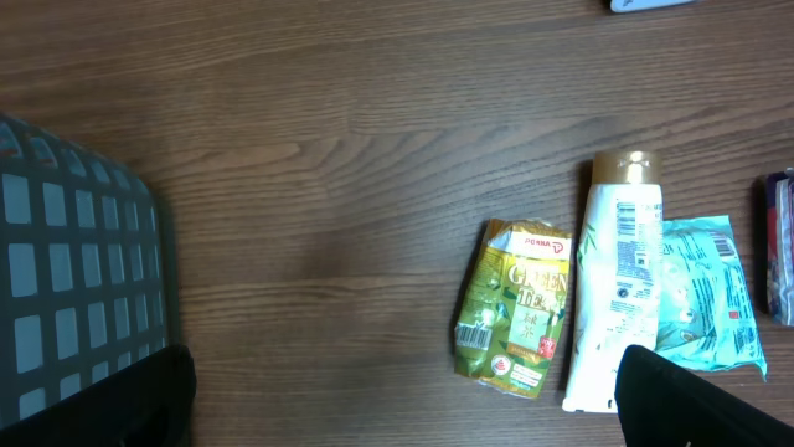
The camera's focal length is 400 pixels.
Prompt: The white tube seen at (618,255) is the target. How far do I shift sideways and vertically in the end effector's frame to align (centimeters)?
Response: Right: 17.0 cm / down: 8.5 cm.

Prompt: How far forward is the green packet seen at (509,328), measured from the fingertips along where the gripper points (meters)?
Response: 0.173 m.

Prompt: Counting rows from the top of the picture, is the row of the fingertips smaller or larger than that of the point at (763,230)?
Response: Larger.

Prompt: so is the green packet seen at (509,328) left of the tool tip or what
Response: No.

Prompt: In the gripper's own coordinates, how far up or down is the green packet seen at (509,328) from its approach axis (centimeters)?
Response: Down: 13.6 cm.

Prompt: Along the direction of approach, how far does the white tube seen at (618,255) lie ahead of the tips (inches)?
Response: 7.8 in.

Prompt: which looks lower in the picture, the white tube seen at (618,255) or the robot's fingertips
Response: The robot's fingertips.

